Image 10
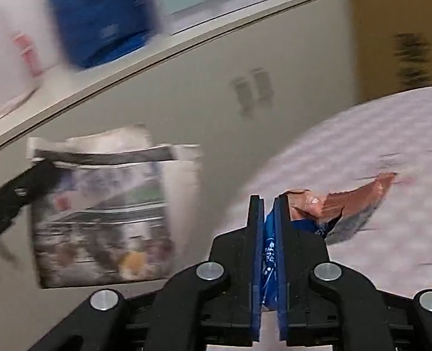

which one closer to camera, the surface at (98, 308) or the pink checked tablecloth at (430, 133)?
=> the surface at (98, 308)
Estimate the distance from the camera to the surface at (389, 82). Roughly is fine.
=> 103 cm
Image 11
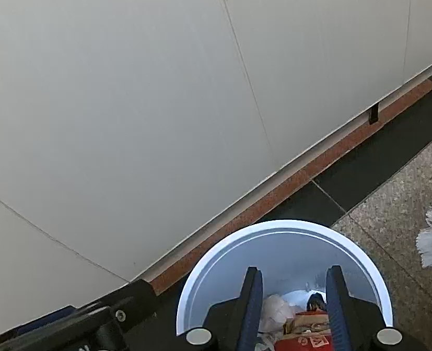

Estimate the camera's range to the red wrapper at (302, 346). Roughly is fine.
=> 45 cm
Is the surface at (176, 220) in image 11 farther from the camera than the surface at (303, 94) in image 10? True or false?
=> false
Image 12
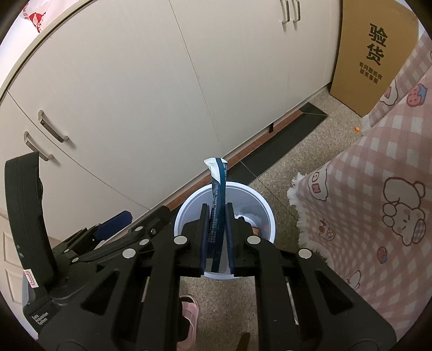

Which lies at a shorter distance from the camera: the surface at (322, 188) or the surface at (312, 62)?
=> the surface at (322, 188)
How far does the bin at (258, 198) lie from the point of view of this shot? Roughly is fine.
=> 39 cm
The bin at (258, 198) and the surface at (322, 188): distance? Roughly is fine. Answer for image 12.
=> 20 cm
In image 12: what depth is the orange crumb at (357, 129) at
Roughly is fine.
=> 69 cm
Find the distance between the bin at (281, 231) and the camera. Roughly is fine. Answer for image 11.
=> 38 cm
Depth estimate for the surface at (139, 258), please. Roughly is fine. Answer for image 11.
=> 59 cm
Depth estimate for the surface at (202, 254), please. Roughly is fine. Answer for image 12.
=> 7 cm
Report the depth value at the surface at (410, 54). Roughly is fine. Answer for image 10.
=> 90 cm
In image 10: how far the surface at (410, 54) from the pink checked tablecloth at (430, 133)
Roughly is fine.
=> 76 cm
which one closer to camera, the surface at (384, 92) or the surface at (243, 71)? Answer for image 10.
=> the surface at (243, 71)
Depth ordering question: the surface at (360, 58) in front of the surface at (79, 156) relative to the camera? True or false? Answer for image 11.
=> false
